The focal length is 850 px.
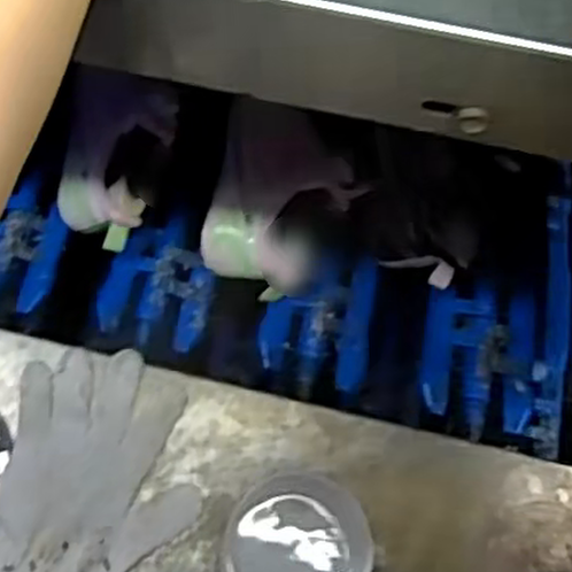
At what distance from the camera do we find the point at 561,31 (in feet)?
1.19

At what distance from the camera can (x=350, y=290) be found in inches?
30.04

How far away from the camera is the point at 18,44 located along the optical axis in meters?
0.29

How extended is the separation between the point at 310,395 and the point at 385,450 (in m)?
0.08

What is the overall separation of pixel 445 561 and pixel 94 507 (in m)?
0.26

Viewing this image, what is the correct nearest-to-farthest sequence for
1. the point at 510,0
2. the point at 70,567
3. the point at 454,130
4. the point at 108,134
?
the point at 510,0, the point at 454,130, the point at 70,567, the point at 108,134

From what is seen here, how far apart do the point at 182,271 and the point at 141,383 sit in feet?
0.40

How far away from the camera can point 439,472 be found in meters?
0.68

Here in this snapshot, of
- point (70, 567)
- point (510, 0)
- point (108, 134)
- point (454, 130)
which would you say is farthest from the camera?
point (108, 134)

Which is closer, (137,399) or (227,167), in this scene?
(137,399)

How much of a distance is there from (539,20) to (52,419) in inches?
17.95

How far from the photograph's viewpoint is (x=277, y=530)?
1.991 feet

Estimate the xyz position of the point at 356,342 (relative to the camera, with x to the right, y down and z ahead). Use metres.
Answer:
(0.061, 0.049, 0.758)

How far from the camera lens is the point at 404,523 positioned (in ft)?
2.17

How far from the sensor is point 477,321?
2.504 feet

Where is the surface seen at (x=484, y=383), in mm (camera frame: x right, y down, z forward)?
(164, 79, 738)

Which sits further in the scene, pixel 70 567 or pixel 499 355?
pixel 499 355

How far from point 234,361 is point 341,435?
0.29 metres

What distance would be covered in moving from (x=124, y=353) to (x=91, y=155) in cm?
18.2

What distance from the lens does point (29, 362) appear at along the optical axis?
67.1 centimetres

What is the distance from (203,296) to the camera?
0.75m

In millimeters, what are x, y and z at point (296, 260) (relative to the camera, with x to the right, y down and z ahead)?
(9, -23, 740)

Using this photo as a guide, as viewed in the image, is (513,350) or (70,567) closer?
(70,567)
